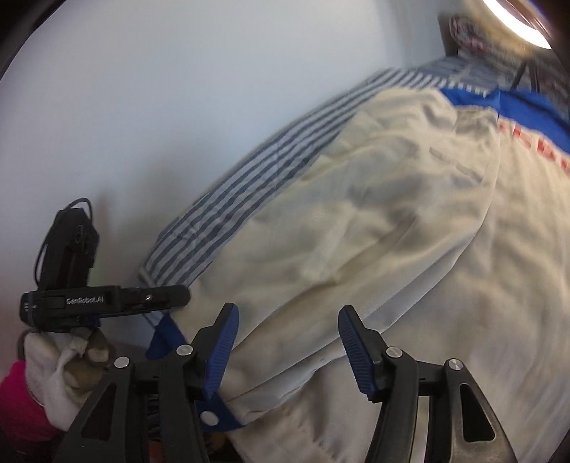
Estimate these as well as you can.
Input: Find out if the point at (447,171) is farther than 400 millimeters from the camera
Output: no
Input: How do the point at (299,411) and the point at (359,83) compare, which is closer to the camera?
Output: the point at (299,411)
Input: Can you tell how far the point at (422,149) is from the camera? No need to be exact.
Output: roughly 196 millimeters
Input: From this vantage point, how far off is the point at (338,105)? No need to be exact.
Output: roughly 384 millimeters
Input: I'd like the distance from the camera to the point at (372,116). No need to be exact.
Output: roughly 264 millimeters
